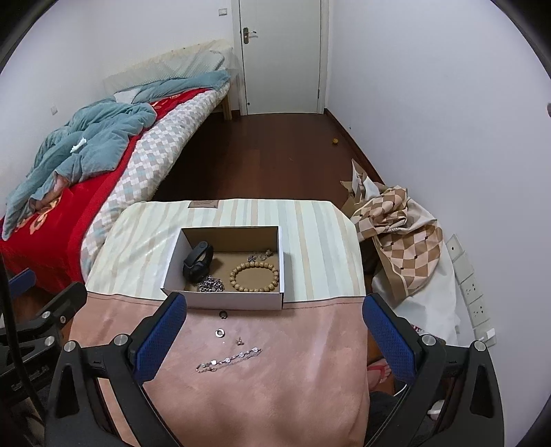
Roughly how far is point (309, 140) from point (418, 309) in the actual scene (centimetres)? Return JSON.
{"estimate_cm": 152.1}
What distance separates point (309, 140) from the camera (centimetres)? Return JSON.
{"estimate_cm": 164.8}
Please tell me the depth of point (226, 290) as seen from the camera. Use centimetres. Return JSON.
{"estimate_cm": 34.9}
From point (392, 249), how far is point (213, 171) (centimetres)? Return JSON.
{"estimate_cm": 118.8}
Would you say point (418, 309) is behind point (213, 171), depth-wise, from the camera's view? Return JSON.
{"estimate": false}
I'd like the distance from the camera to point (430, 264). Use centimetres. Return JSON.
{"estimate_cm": 56.3}
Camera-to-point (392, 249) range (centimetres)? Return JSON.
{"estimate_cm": 69.7}
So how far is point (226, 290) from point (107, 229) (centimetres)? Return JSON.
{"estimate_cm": 38.8}
